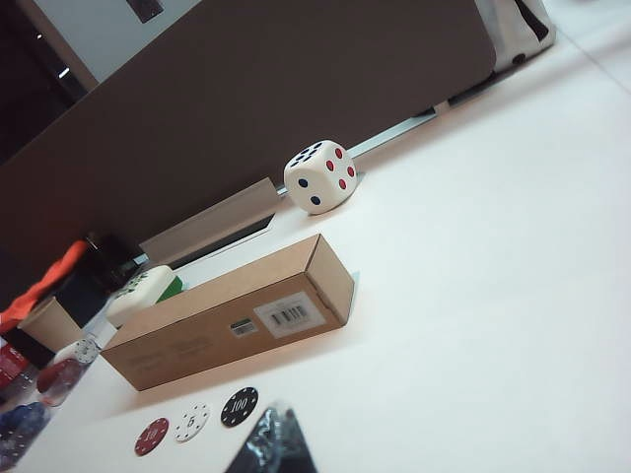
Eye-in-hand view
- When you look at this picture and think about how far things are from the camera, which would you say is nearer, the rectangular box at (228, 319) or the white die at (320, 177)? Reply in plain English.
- Out of the rectangular box at (228, 319) and the white die at (320, 177), closest to the camera is the rectangular box.
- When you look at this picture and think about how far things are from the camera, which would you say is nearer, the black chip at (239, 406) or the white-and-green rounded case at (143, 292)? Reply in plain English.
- Out of the black chip at (239, 406) and the white-and-green rounded case at (143, 292), closest to the camera is the black chip.
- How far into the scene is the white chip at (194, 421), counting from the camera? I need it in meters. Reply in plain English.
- From where the picture was taken, the white chip at (194, 421) is about 0.415 m away.
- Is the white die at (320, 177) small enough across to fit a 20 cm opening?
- Yes.
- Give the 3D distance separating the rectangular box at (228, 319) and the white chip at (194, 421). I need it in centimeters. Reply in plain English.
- A string stretched from the rectangular box at (228, 319) to the white chip at (194, 421) would measure 9.5 cm.
